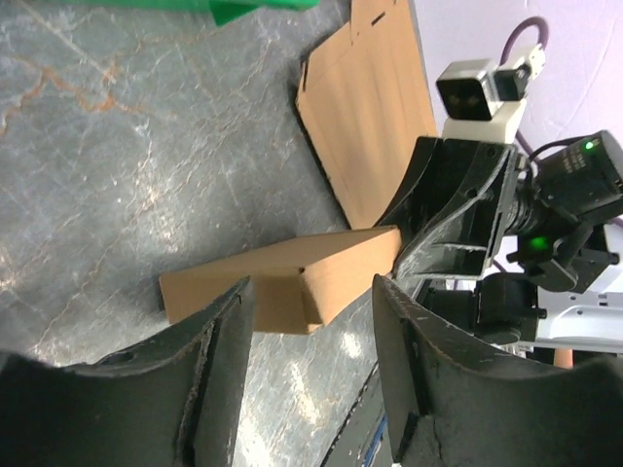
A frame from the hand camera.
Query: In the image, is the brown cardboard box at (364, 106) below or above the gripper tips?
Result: Above.
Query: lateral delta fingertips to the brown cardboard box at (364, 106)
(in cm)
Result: 5.7 centimeters to the right.
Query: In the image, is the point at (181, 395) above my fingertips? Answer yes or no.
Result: No.
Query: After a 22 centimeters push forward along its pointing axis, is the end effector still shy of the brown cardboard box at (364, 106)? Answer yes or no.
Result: Yes.
